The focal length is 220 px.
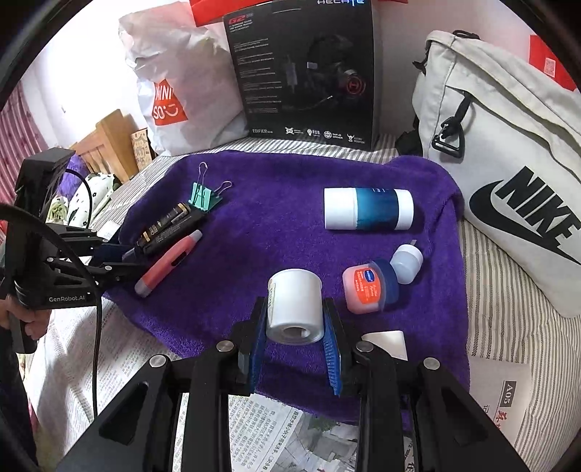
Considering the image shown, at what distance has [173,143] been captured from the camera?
1.102ft

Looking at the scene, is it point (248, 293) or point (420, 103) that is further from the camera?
point (420, 103)

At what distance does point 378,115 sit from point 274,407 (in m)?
0.37

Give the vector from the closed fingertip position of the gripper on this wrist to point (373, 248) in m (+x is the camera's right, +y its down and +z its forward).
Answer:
(0.064, -0.035, 0.050)

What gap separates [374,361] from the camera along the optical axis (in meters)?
0.07

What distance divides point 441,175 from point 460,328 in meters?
0.14

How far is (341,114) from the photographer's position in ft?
0.86

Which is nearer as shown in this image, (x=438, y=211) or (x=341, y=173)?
(x=438, y=211)

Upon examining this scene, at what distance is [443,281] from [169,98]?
0.40 meters

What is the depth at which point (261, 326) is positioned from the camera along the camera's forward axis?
0.305 ft

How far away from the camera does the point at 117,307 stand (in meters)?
0.18

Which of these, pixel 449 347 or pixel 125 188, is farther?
pixel 125 188

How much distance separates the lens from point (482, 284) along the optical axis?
145 millimetres

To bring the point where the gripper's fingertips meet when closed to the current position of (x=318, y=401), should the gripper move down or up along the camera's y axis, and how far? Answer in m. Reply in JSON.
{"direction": "down", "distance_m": 0.056}

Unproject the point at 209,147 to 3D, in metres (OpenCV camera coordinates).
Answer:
(-0.155, -0.179, 0.352)

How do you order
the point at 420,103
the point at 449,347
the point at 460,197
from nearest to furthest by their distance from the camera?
1. the point at 449,347
2. the point at 460,197
3. the point at 420,103

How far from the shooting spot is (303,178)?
0.23 meters

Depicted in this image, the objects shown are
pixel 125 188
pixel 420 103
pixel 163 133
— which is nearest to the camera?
pixel 420 103

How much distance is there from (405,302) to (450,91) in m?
0.20

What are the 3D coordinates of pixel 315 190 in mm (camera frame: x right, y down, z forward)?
(21, -59, 228)

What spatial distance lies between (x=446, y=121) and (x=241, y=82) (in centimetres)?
29.3

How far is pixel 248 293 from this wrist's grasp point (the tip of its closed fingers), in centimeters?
5.4

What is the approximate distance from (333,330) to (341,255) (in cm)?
9.9

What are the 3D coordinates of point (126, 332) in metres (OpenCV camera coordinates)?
(-0.163, 0.082, 0.159)

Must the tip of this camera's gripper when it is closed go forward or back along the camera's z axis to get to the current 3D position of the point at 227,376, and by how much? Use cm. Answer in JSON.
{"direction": "back", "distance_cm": 6.5}

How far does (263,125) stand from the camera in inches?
12.92

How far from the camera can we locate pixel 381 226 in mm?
174
